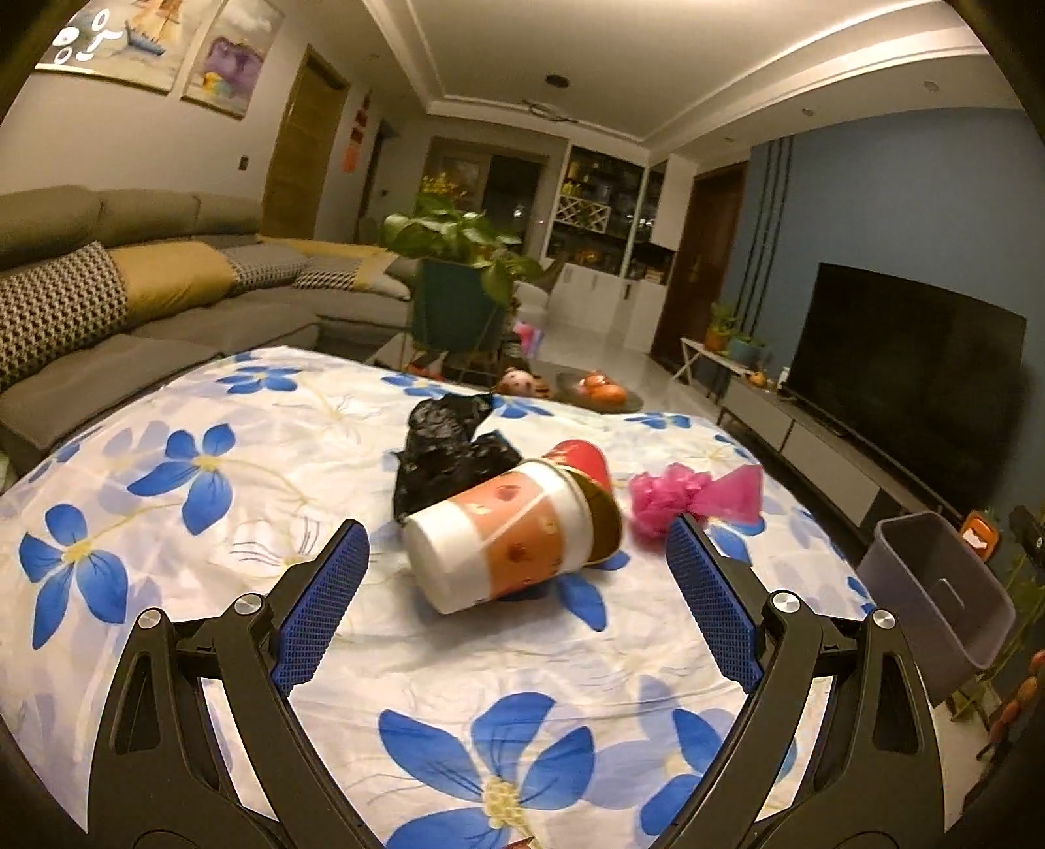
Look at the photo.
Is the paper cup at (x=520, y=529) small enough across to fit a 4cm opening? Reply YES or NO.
NO
